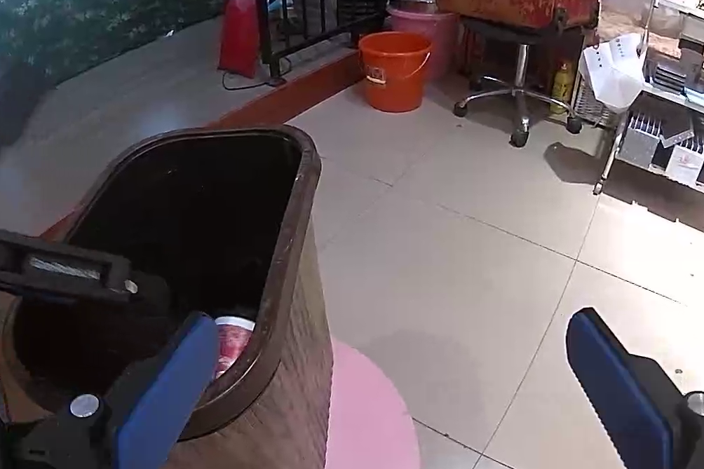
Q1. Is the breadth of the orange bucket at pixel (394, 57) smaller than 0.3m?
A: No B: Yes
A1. B: Yes

